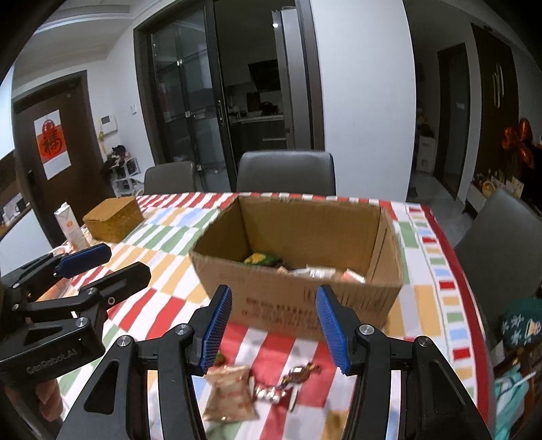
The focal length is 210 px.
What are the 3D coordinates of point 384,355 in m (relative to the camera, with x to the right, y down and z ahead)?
(0.041, 0.046, 0.060)

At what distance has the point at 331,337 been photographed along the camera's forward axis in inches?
3.39

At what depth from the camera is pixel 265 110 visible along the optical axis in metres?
3.242

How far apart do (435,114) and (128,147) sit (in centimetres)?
422.3

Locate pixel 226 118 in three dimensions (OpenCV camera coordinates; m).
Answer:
(-0.371, -0.892, 1.420)

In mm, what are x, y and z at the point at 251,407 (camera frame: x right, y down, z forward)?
(-27, 208, 184)

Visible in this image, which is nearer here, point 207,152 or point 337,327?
point 337,327

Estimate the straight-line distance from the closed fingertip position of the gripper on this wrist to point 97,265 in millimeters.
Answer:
161

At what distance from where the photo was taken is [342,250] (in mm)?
334

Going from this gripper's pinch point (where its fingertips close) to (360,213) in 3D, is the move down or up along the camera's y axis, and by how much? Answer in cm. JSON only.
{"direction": "up", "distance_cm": 6.5}

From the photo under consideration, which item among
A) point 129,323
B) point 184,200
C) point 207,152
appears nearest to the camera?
point 129,323

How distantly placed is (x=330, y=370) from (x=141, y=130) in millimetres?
2243

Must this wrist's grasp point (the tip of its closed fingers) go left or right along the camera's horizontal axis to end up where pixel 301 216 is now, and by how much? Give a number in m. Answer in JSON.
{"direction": "right", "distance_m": 0.042}

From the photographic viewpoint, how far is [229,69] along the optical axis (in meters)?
2.777

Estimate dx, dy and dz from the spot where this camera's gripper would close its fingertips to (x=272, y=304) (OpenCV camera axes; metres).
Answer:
(-0.003, 0.045, 0.100)

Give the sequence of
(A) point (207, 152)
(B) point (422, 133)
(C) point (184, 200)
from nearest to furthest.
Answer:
1. (C) point (184, 200)
2. (A) point (207, 152)
3. (B) point (422, 133)

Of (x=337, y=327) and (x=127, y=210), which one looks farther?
(x=127, y=210)

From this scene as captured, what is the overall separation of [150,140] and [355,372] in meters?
2.164

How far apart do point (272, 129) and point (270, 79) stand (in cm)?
91.7

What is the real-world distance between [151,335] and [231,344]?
0.502 feet

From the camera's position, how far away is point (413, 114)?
2.993 ft

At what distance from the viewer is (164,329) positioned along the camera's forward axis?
0.302 metres

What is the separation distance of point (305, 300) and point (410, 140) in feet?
4.361

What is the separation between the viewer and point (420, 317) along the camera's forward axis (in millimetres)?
264

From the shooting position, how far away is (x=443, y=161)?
7.536ft

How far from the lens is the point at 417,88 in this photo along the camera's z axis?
2324 mm

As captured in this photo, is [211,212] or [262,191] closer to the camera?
[211,212]
